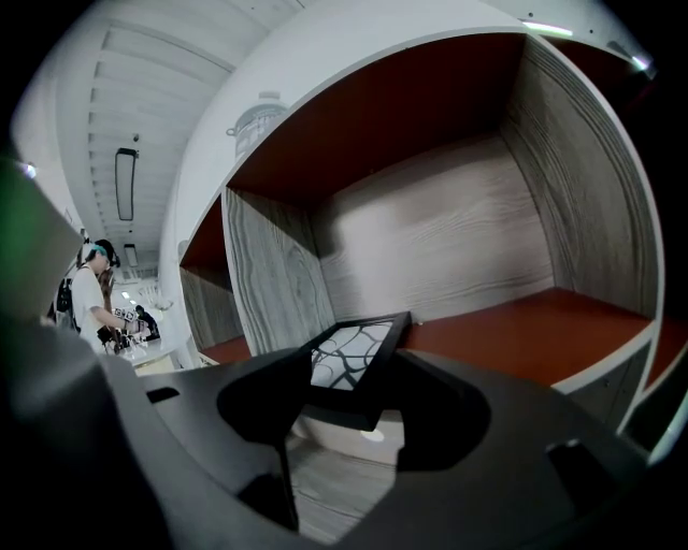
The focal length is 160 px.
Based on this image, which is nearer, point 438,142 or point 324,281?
point 438,142

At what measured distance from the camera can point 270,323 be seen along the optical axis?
14.7 centimetres

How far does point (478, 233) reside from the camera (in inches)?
5.88

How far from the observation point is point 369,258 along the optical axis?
0.213 metres

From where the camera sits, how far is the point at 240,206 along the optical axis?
0.147 metres

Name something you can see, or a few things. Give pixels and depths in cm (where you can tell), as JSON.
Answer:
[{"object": "shelf box", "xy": [452, 226], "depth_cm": 16.3}, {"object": "bare red floor", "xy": [516, 328]}, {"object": "wooden wall", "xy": [274, 285], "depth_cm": 16.4}]

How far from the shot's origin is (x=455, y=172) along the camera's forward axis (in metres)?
0.153

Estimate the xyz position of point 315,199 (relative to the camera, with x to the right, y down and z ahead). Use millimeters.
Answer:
(-49, -106, 226)

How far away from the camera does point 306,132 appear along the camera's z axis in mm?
111

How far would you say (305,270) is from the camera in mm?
213

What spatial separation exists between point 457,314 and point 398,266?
0.091 m

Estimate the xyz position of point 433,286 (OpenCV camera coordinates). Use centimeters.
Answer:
(10.0, 1.8, 17.8)

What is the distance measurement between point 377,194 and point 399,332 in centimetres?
16.7

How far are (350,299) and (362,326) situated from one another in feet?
0.141

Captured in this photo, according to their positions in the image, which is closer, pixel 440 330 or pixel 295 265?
pixel 440 330

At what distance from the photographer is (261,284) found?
0.496ft

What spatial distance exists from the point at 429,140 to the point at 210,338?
1.777 ft

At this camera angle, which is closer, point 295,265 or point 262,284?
point 262,284
